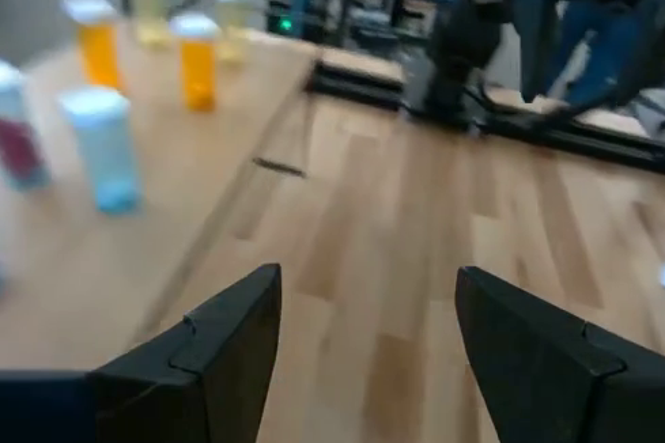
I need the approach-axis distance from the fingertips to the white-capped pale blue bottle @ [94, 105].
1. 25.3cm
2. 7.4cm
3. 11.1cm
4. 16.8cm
3
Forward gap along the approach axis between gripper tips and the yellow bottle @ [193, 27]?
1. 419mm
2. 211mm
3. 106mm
2
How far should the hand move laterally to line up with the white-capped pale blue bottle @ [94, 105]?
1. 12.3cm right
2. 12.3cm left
2
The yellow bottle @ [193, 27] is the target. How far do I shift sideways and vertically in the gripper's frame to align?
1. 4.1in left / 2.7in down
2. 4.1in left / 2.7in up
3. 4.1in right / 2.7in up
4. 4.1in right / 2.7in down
2
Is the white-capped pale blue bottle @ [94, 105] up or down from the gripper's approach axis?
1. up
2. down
1
